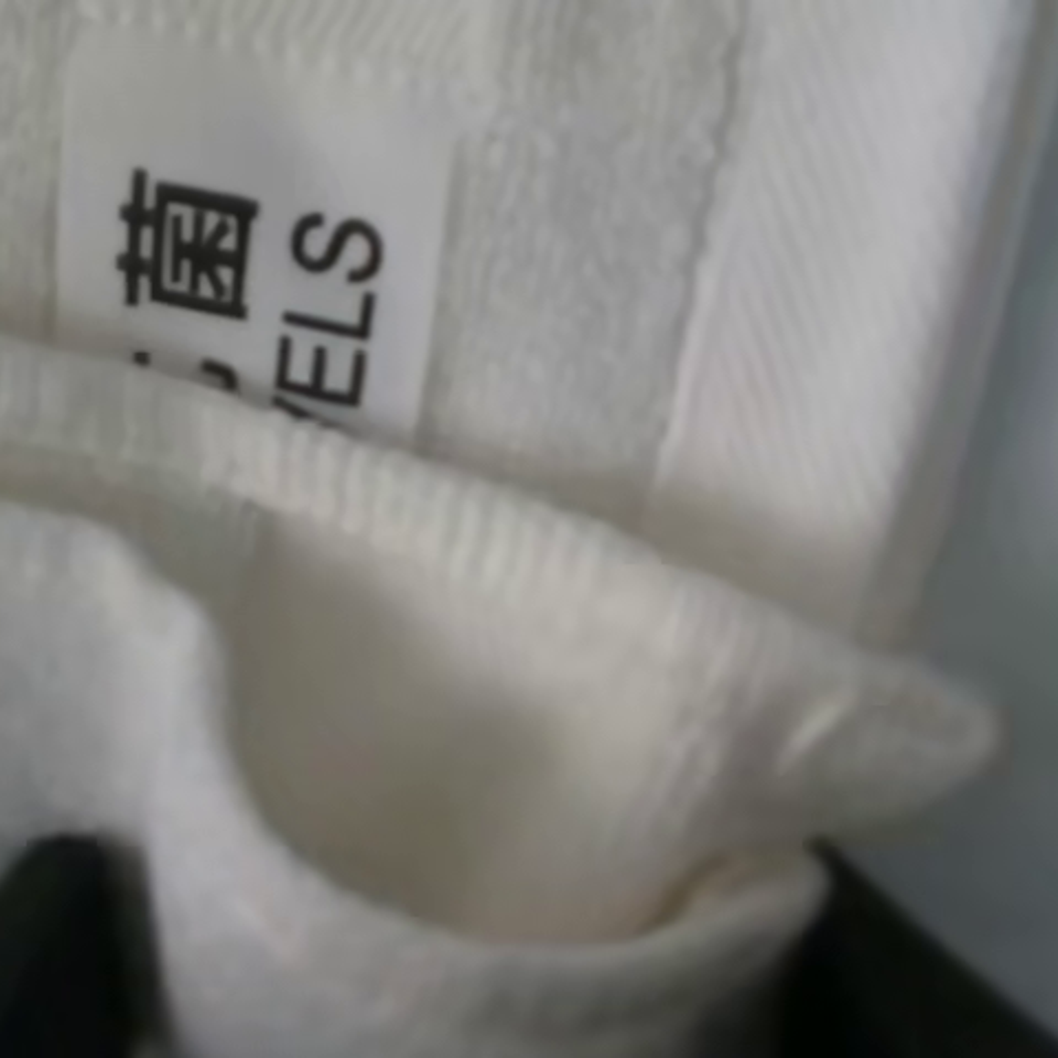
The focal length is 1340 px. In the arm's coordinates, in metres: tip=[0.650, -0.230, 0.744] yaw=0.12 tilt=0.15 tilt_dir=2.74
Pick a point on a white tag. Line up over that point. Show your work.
White tag: at (258, 252)
Where the gripper would land: (411, 866)
Offset right in the image ≈ -0.014 m
Offset up in the image ≈ 0.054 m
Image right, in the arm's axes = (cos(yaw), sin(yaw)) = (cos(0.12), sin(0.12)) = (0.993, 0.120)
Image up, in the arm's axes = (-sin(yaw), cos(yaw)) = (-0.120, 0.993)
Move = offset right × image right + offset up × image up = -0.014 × (0.993, 0.120) + 0.054 × (-0.120, 0.993) = (-0.020, 0.052) m
New position = tip + move = (0.650, -0.230) + (-0.020, 0.052) = (0.630, -0.178) m
Distance to move = √((-0.020)² + 0.052²) = 0.056 m
Already lined up (within 0.02 m)? 0.056 ≥ 0.02, so no
